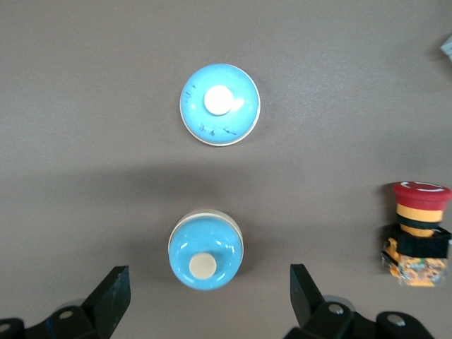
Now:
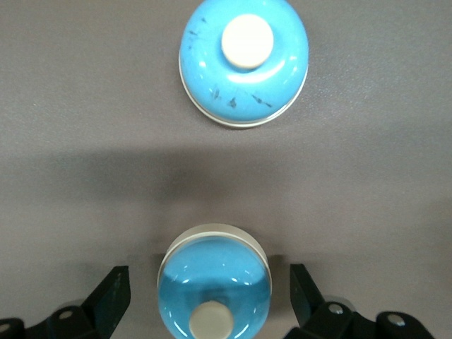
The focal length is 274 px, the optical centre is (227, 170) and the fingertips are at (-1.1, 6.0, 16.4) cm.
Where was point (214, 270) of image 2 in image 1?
[205, 236]
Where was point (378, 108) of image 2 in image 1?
[309, 131]
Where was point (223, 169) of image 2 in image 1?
[209, 173]
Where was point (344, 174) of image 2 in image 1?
[289, 174]
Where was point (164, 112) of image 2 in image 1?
[171, 136]
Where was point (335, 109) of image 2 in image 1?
[281, 132]
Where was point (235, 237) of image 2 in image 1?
[219, 217]
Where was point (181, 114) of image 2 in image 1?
[182, 137]
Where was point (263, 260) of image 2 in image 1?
[236, 231]
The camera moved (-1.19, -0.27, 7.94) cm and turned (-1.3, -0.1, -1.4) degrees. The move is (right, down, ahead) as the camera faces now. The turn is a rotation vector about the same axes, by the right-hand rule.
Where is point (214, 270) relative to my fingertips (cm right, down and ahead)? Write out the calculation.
Match in image 1: (205, 236)
Lens distortion: small
With the camera's turn undone = (205, 236) rotated by (1.3, 0.1, 1.4) degrees = (204, 229)
Parallax in y = 229 - 270 = -41 px
Pixels from centre = 229 - 170 = 59 px
Depth = (focal length * move down - pixels from centre * move ahead) / parallax = (274 * (-0.27) - 59 * 7.94) / (-41) = (-73.98 - 468.46) / (-41) = -542.44 / (-41) = 13.2 cm
Right of the camera = (x - centre x) * depth / focal length = (214 - 227) * 13.2 / 274 = -0.6 cm
Down from the camera = (y - centre y) * depth / focal length = (270 - 170) * 13.2 / 274 = 4.8 cm
From the fingertips = (right, down, depth) - fingertips = (-0.6, 4.8, 13.2) - (-1.1, 6.0, 16.4) = (0.5, -1.2, -3.2) cm
Between the fingers? maybe
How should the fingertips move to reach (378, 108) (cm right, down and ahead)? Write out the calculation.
Match in image 1: (309, 131)
Lens distortion: small
With the camera's turn undone = (309, 131) rotated by (1.3, 0.1, 1.4) degrees = (311, 127)
Parallax in x = 311 - 378 = -67 px
Pixels from centre = 311 - 227 = 84 px
Depth = (focal length * move right - pixels from centre * move ahead) / parallax = (274 * (-1.19) - 84 * 7.94) / (-67) = (-326.06 - 666.96) / (-67) = -993.02 / (-67) = 14.8 cm
Right of the camera: about 8.3 cm
Down from the camera: about -3.4 cm
From the fingertips = (right, down, depth) - fingertips = (8.3, -3.4, 14.8) - (-1.1, 6.0, 16.4) = (9.4, -9.4, -1.6) cm
Between the fingers? no
